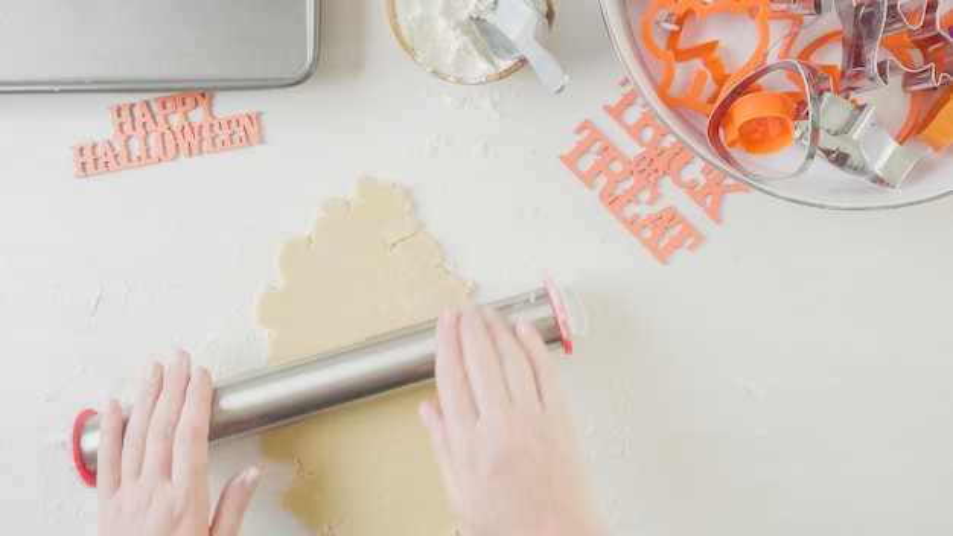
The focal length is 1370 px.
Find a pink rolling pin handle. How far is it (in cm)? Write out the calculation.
Location: (78, 446)
Edge pixels: (81, 411), (87, 484)
Apparent size = √((87 − 81)² + (484 − 411)²) = 73 px
True size ≈ 6.0 cm
Depth = focal length × true size ÷ apparent size = 1370 × 6.0 ÷ 73 = 112.6 cm
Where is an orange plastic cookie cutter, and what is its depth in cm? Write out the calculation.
Location: (760, 122)
Edge pixels: (722, 131), (795, 113)
Apparent size = √((795 − 722)² + (131 − 113)²) = 75 px
True size ≈ 6.1 cm
Depth = focal length × true size ÷ apparent size = 1370 × 6.1 ÷ 75 = 111.4 cm
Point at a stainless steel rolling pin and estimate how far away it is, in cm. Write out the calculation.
Location: (334, 376)
Edge pixels: (73, 454), (567, 312)
Apparent size = √((567 − 73)² + (454 − 312)²) = 514 px
True size ≈ 41.8 cm
Depth = focal length × true size ÷ apparent size = 1370 × 41.8 ÷ 514 = 111.4 cm
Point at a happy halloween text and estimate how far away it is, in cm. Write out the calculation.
Location: (165, 133)
Edge pixels: (73, 151), (259, 114)
Apparent size = √((259 − 73)² + (151 − 114)²) = 190 px
True size ≈ 16.2 cm
Depth = focal length × true size ÷ apparent size = 1370 × 16.2 ÷ 190 = 116.8 cm
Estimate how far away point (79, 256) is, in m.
1.176
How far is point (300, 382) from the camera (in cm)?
111.6
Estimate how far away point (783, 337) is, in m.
1.187
